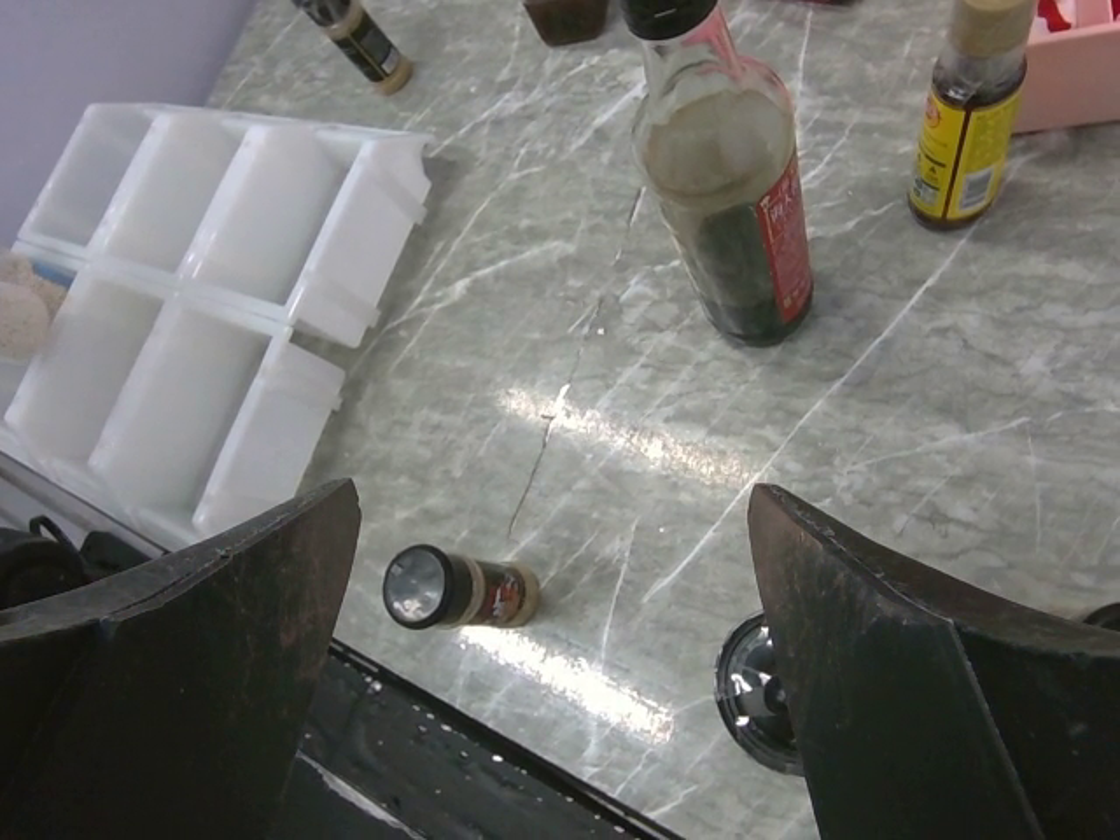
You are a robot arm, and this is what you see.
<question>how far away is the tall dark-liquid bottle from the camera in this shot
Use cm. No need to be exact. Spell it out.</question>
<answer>twenty-seven centimetres</answer>
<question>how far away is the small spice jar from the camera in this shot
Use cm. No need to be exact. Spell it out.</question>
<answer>thirty-four centimetres</answer>
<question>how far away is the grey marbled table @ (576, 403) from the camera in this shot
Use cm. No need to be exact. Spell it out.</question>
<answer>forty-five centimetres</answer>
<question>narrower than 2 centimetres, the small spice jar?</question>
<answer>no</answer>
